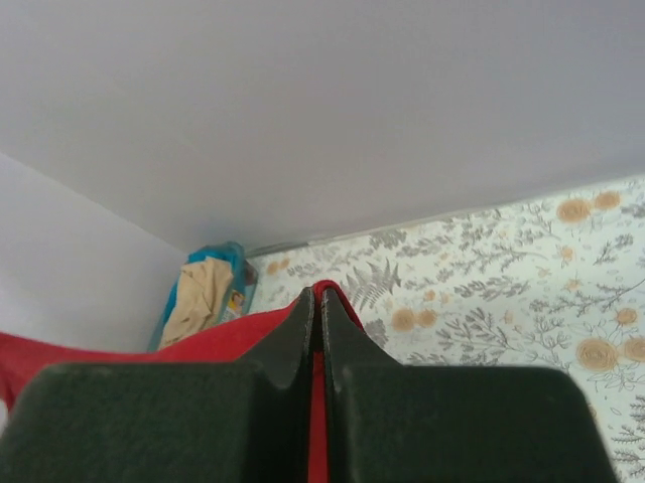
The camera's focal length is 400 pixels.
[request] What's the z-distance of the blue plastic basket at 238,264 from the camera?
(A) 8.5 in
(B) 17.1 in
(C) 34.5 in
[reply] (C) 34.5 in
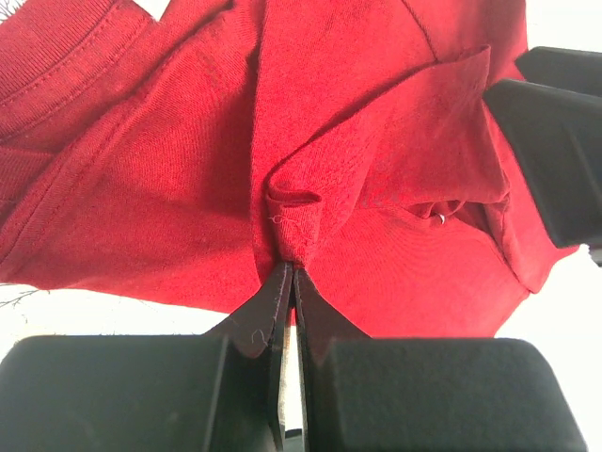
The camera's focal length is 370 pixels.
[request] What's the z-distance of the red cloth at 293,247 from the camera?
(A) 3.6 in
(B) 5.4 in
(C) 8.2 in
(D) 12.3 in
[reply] (B) 5.4 in
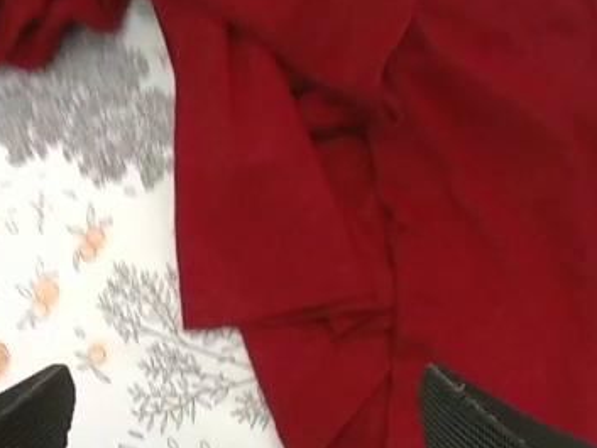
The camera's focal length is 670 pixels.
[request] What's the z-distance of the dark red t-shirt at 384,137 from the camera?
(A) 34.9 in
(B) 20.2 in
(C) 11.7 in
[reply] (C) 11.7 in
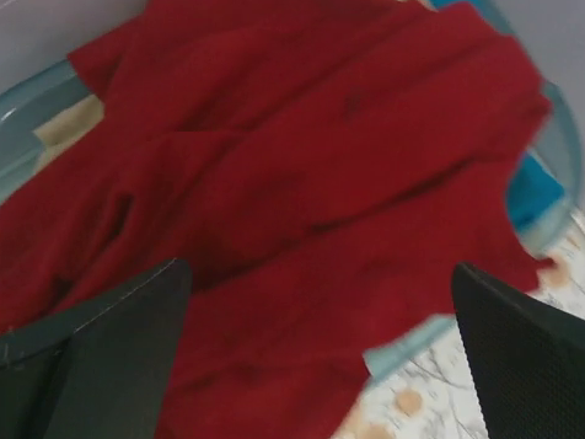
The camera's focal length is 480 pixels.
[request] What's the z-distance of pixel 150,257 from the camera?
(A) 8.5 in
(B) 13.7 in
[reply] (A) 8.5 in
